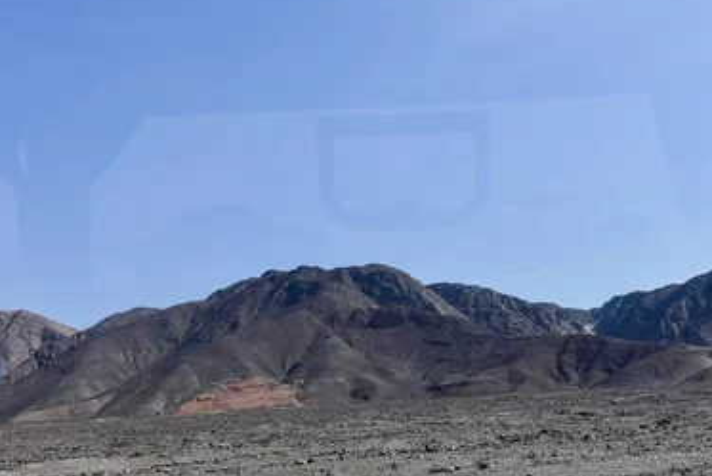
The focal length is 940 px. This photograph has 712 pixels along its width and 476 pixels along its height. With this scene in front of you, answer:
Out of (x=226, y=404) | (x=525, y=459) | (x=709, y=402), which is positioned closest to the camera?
(x=525, y=459)

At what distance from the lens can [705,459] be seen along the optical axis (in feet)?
56.3

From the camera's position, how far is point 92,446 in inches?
1190

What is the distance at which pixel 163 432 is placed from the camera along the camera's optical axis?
122 feet

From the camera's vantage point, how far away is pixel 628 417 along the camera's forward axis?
29.9 metres

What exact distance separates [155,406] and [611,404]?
4831 cm

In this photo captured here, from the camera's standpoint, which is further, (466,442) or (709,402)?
(709,402)

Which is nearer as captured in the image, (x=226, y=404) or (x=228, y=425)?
(x=228, y=425)

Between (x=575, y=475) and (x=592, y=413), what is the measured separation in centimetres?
1726

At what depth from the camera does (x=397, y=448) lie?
897 inches

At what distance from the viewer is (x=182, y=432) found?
119ft

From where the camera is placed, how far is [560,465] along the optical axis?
17590 millimetres

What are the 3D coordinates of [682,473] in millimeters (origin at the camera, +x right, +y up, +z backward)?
(5314, -3827, -15159)

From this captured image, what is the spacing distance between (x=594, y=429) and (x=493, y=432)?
9.17 ft

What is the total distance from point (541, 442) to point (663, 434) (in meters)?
3.02

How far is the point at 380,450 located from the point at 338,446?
2.31 metres

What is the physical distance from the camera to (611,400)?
40.5 metres

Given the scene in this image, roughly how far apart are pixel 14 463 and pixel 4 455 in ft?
12.1

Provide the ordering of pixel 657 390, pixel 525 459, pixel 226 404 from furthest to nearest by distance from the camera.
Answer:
pixel 226 404, pixel 657 390, pixel 525 459

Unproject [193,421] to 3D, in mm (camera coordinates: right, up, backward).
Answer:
(-7983, -9023, -45590)

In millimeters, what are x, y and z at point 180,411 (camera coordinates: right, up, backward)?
(-12917, -12787, -68179)

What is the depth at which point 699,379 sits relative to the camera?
2936 inches

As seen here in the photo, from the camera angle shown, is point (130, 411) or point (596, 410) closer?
point (596, 410)
